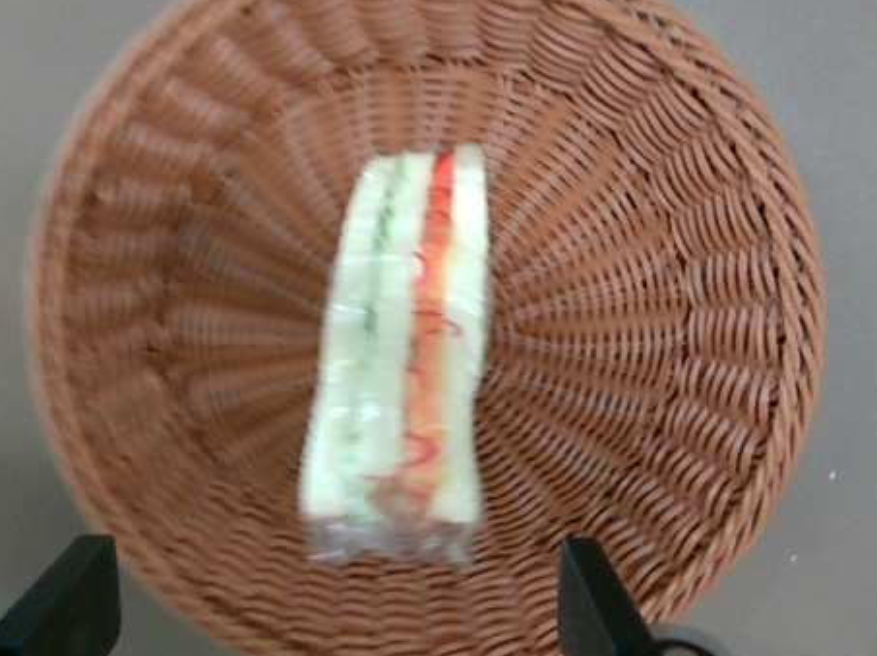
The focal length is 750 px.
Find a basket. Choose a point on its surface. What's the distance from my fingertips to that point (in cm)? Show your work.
Where the fingertips would meet: at (344, 548), depth ≈ 16.3 cm
Basket: at (647, 395), depth ≈ 31.0 cm
Ahead = object depth - fingertip depth = 31.0 - 16.3 = 14.7 cm
Right of the fingertips ≈ 11.4 cm
Down from the fingertips ≈ -1.6 cm
Straight-line distance = √(ahead² + right² + down²) = √(14.7² + 11.4² + (-1.6)²) = 18.7 cm
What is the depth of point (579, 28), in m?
0.25
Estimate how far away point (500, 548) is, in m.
0.32
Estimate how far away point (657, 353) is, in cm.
30.5
